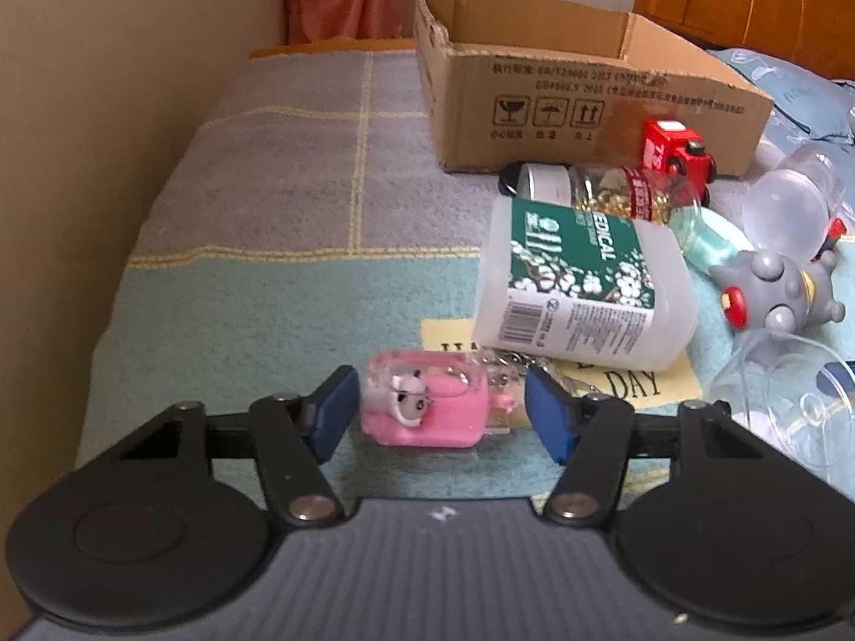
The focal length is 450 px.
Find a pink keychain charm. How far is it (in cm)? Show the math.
Location: (419, 398)
Edges: (361, 395), (515, 404)
Size in the image = sqrt((515 - 361)^2 + (404 - 395)^2) = 154 px
Physical size: about 4.9 cm
Distance from the camera = focal length * physical size / size in the image = 450 * 4.9 / 154 = 14.3 cm
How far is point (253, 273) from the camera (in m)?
0.199
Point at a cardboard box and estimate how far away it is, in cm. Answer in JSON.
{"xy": [523, 78], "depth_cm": 22.6}
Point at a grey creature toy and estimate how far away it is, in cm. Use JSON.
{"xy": [764, 287], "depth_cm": 17.0}
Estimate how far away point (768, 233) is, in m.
0.200
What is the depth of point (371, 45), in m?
0.435
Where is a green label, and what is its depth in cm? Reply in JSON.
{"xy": [583, 254], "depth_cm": 16.1}
